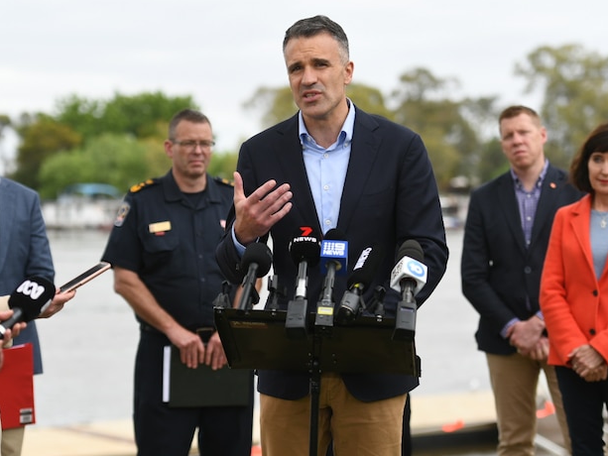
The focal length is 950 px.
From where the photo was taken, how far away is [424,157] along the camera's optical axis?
12.9ft

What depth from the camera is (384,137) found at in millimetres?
3924

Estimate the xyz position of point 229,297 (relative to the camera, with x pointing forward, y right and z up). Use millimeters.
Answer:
(3381, -266, -250)

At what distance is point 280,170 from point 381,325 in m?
0.99

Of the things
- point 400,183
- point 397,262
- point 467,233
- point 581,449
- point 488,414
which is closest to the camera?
point 397,262

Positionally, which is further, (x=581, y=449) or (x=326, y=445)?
(x=581, y=449)

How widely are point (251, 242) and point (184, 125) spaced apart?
8.62 ft

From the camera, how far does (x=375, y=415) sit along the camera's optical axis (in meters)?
3.74

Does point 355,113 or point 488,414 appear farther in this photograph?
point 488,414

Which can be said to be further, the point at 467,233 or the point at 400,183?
the point at 467,233

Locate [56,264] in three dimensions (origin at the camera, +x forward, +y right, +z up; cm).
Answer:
(2847, -747, -109)

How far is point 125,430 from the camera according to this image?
742 cm

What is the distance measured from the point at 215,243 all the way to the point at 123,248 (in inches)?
22.7

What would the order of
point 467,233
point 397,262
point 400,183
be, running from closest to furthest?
1. point 397,262
2. point 400,183
3. point 467,233

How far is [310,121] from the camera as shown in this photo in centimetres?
393

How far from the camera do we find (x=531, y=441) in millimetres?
6246

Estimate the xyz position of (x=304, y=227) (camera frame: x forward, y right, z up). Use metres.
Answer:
(3.61, 0.00, 0.00)

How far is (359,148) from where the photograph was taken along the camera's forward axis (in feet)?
12.7

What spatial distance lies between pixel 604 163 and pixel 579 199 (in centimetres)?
72

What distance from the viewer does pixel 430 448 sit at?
25.3 feet

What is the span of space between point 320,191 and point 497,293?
2.88m

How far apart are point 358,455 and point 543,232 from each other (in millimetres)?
3045

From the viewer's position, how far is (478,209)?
6.54m
